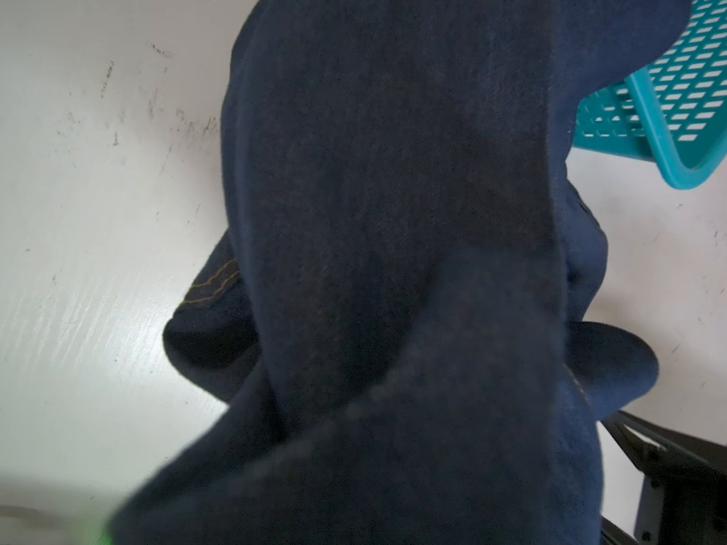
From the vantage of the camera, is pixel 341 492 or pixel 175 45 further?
pixel 175 45

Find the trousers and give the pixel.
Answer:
(382, 236)

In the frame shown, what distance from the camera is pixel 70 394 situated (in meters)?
0.20

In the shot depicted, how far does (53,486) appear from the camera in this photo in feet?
0.69

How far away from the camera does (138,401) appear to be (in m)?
0.21

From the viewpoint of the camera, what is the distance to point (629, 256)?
348 millimetres

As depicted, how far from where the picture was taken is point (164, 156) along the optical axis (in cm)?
19.2

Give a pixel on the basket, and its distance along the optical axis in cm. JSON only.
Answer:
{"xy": [669, 146], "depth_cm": 18.0}

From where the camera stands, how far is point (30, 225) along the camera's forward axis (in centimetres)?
17.9

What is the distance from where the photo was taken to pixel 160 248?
0.20 meters

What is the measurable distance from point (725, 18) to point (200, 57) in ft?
1.33

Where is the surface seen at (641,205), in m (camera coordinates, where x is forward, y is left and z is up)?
(0.338, -0.315, 0.071)

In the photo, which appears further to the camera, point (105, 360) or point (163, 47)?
point (105, 360)

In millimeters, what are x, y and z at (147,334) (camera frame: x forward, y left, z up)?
(209, 146, -39)

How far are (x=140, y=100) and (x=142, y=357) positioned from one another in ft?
0.50

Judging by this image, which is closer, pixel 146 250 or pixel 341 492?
pixel 341 492

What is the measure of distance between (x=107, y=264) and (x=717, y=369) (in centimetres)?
77.1

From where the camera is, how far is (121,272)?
19.7cm

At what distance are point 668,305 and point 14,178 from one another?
0.64 m
